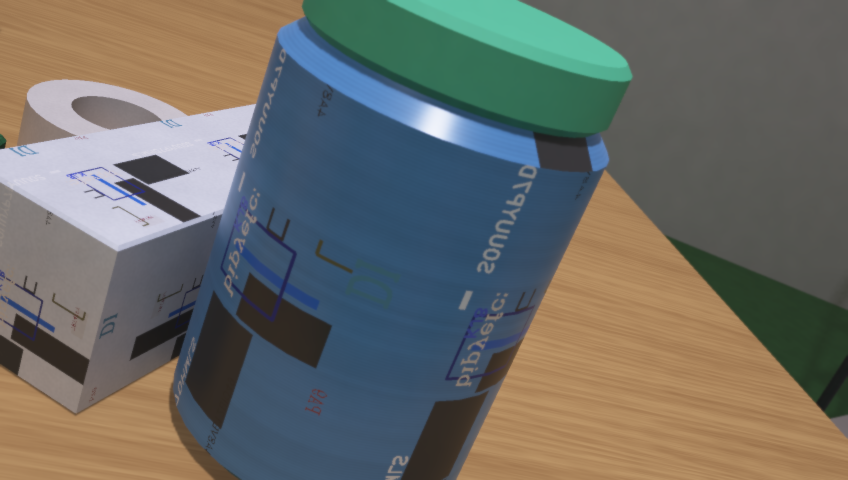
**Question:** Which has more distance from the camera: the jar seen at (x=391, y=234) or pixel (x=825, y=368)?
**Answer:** pixel (x=825, y=368)

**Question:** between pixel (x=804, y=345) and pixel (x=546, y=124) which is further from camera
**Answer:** pixel (x=804, y=345)

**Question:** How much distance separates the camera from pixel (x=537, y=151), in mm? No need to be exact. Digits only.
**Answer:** 165

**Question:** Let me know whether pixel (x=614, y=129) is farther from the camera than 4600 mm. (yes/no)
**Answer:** no

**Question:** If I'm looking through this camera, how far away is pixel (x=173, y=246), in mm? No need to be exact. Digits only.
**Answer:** 202

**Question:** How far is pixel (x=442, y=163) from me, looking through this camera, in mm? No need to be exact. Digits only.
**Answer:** 160

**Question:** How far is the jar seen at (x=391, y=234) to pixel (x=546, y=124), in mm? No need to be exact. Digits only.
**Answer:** 35

